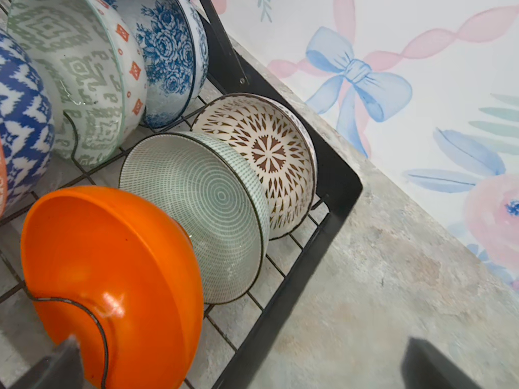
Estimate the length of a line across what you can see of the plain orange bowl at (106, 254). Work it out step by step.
True size ≈ 10.0 cm
Edges: (54, 192), (188, 368)
Size in pixels = √((188 - 54)² + (368 - 192)²) = 221 px
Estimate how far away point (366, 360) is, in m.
0.300
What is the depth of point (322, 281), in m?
0.325
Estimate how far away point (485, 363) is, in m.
0.364
